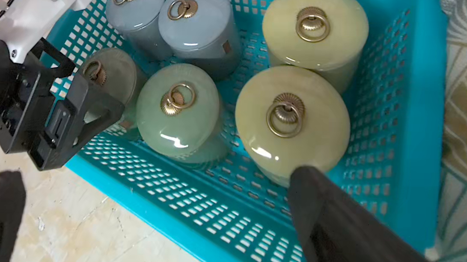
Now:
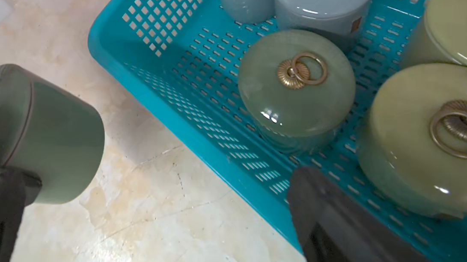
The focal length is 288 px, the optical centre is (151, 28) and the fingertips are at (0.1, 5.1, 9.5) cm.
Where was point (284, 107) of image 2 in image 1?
[174, 132]
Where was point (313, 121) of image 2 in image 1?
[197, 137]
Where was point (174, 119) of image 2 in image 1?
[96, 175]
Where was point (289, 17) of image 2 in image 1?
[174, 53]
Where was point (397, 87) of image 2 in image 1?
[247, 93]
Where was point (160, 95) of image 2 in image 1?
[85, 154]
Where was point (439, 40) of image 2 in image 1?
[272, 48]
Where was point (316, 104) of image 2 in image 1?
[195, 123]
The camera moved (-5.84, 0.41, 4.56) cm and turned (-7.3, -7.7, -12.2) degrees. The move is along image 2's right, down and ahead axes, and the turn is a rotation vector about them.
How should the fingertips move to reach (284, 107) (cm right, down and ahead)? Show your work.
Match in image 1: (174, 132)
Lens distortion: small
Without the rotation = (174, 132) rotated by (7.3, 7.7, 12.2) degrees = (193, 100)
Disparity in x = 193 − 284 = -91 px
Pixels from centre = 193 − 151 = 42 px
Depth = (focal length × move right − pixels from centre × move ahead) ÷ disparity = (288 × (-5.84) − 42 × 4.56) ÷ (-91) = (-1681.92 − 191.52) ÷ (-91) = -1873.44 ÷ (-91) = 20.6 cm
Right of the camera ≈ 9.5 cm
Down from the camera ≈ 5.2 cm
Offset = (right, down, depth) − fingertips = (9.5, 5.2, 20.6) − (0.1, 5.1, 9.5) = (9.4, 0.1, 11.1) cm
Between the fingers? no
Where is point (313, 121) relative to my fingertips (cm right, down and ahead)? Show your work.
Match in image 1: (197, 137)
Lens distortion: small
Without the rotation = (197, 137) rotated by (7.3, 7.7, 12.2) degrees = (215, 110)
Disparity in x = 215 − 313 = -98 px
Pixels from centre = 215 − 151 = 64 px
Depth = (focal length × move right − pixels from centre × move ahead) ÷ disparity = (288 × (-5.84) − 64 × 4.56) ÷ (-98) = (-1681.92 − 291.84) ÷ (-98) = -1973.76 ÷ (-98) = 20.1 cm
Right of the camera ≈ 11.4 cm
Down from the camera ≈ 6.0 cm
Offset = (right, down, depth) − fingertips = (11.4, 6.0, 20.1) − (0.1, 5.1, 9.5) = (11.3, 0.9, 10.6) cm
Between the fingers? no
